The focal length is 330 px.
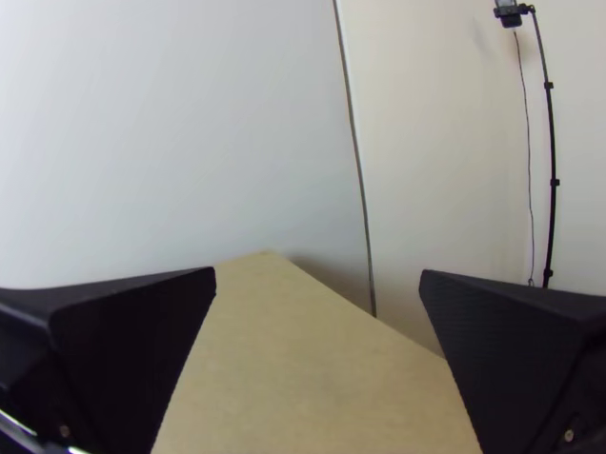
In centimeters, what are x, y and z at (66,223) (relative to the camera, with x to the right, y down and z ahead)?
(-41.7, 0.5, 46.7)

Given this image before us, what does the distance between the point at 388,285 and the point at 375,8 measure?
2.347 feet

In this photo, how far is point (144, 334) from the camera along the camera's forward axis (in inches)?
2.69

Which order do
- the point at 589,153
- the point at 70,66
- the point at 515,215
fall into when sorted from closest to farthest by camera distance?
the point at 70,66, the point at 589,153, the point at 515,215

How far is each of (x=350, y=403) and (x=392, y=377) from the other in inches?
1.73

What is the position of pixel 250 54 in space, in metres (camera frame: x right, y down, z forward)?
(-0.106, -0.329, 0.563)

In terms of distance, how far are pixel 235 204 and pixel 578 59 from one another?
1100mm

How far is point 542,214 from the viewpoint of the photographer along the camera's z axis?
949mm

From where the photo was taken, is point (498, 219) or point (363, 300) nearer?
point (363, 300)

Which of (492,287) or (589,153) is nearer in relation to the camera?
(492,287)

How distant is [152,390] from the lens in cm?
6.8

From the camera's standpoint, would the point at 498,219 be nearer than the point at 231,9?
No

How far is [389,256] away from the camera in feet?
2.70

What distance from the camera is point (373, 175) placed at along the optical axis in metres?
0.75

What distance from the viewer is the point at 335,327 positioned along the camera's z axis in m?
0.34

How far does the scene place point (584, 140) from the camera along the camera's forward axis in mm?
723

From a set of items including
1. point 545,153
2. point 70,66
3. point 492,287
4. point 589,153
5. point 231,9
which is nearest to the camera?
point 492,287

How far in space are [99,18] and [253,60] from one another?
319mm

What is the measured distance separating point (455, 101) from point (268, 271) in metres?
0.70

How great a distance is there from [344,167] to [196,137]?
1.058 feet

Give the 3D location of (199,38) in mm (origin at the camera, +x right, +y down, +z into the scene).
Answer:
(-197, -343, 512)

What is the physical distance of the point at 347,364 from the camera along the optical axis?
0.28 meters

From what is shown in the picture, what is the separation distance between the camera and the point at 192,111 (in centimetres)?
54.1
